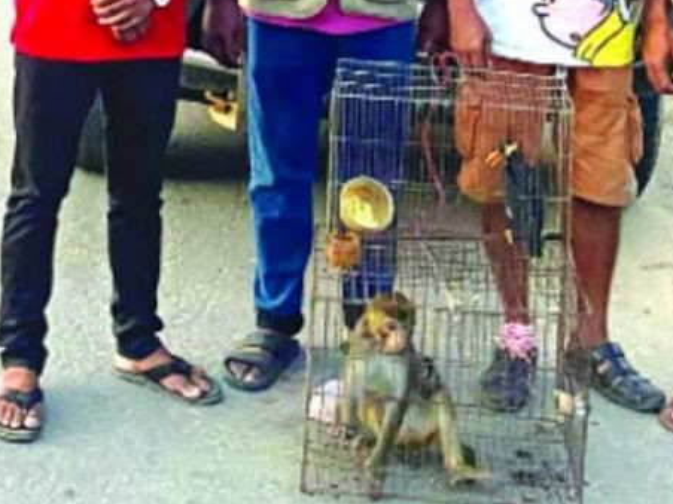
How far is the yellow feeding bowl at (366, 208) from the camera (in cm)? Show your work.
Opposite edges: (364, 176), (364, 234)
Real size ~ 13.6 cm
Size in the image = 234 - 176 = 58 px
Focal length ~ 1910 px
Distance = focal length * real size / size in the image = 1910 * 13.6 / 58 = 447.9 cm
